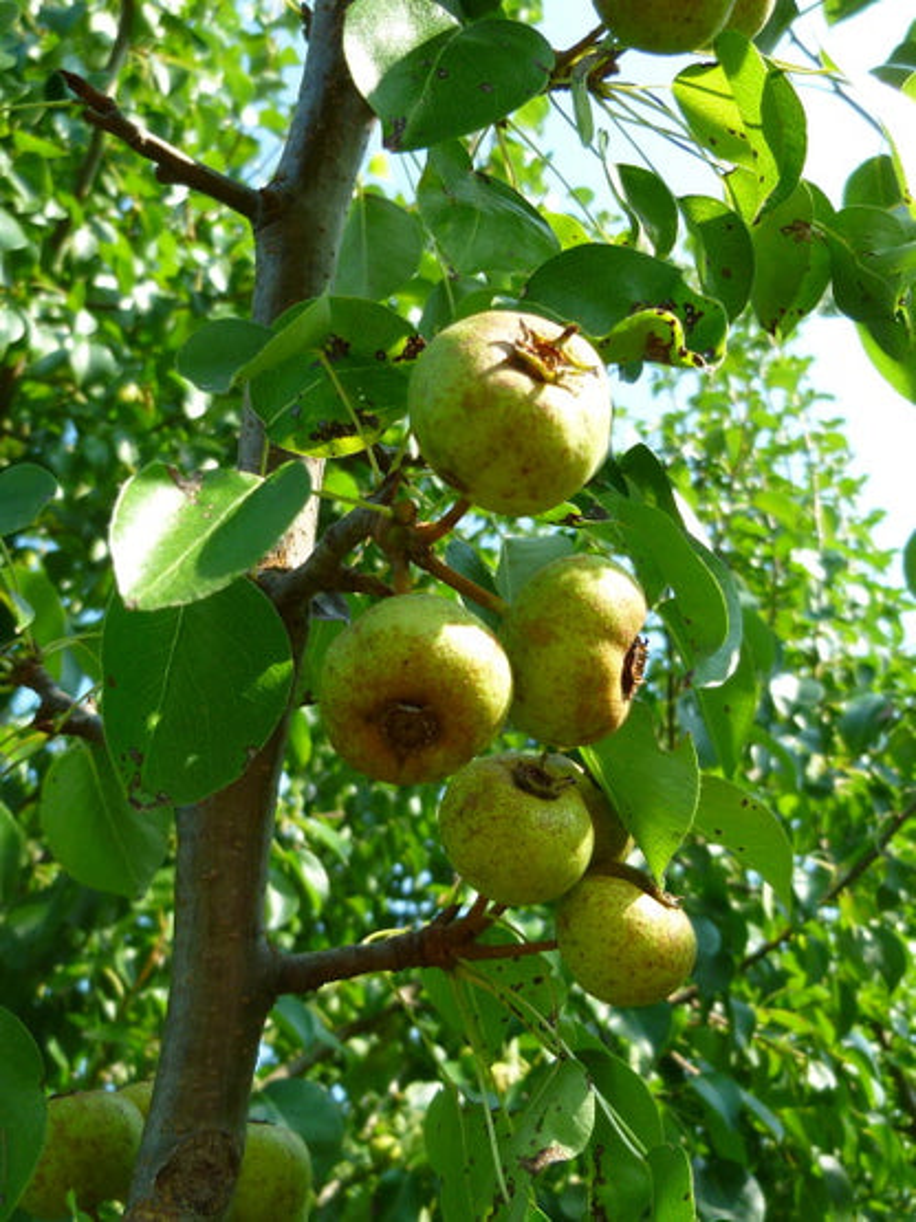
In reality, the branch @ x=406, y=950 is 1.1 cm wide.
In reality, the green leaf @ x=192, y=692 is 5.2 cm wide.
In reality, the green pear @ x=511, y=410 is 5.5 cm wide.
Of the branch @ x=406, y=950 and the green pear @ x=511, y=410, the lower depth value goes to the green pear.
